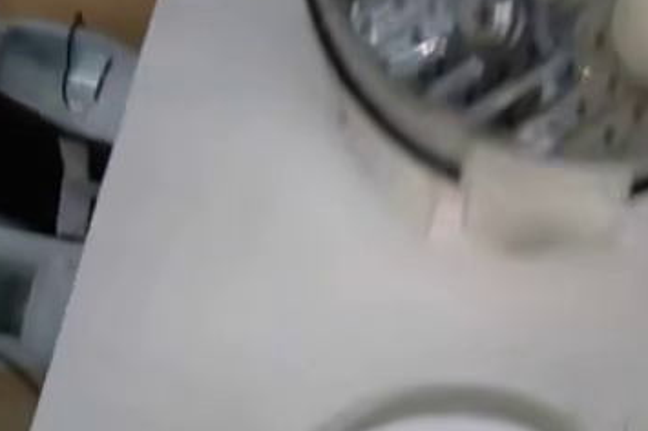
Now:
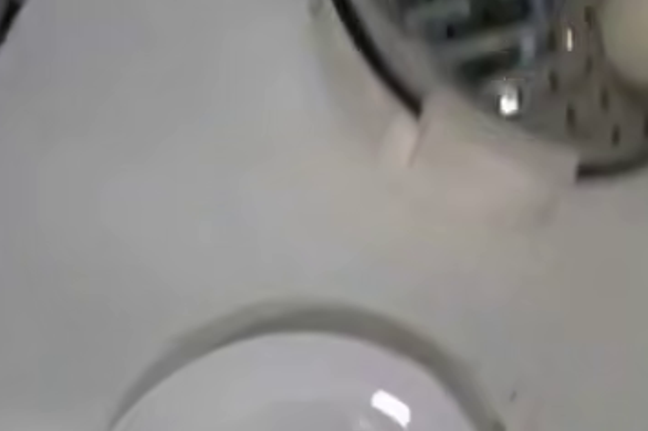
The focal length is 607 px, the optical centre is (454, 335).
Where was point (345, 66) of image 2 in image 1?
[380, 160]
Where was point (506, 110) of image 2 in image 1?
[543, 149]
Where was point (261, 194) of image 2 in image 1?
[331, 299]
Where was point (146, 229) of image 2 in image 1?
[235, 359]
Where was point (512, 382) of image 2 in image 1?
[623, 420]
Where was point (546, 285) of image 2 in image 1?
[631, 312]
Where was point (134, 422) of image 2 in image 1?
out of view
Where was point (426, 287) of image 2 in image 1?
[509, 346]
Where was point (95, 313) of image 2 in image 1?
out of view
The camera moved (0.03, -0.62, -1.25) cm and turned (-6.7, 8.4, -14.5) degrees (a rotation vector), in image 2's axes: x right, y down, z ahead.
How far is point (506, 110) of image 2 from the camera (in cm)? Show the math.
Match in image 1: (543, 149)
Lens distortion: small
Corrected for the turn = (543, 149) rotated by (6.7, -8.4, 14.5) degrees = (510, 91)
Parallax in y = 91 - 110 = -19 px
Pixels from centre = 91 - 335 = -244 px
Depth = (focal length · move down - pixels from centre · move ahead) / parallax = (607 · (-0.62) - (-244) · (-1.25)) / (-19) = (-376.34 - 305) / (-19) = -681.34 / (-19) = 35.9 cm
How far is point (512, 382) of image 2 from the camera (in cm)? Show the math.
Match in image 1: (623, 420)
Lens distortion: small
Corrected for the turn = (623, 420) rotated by (6.7, -8.4, 14.5) degrees = (513, 375)
Parallax in y = 375 - 382 = -7 px, too small to triangulate
Depth ≈ 51.8 cm
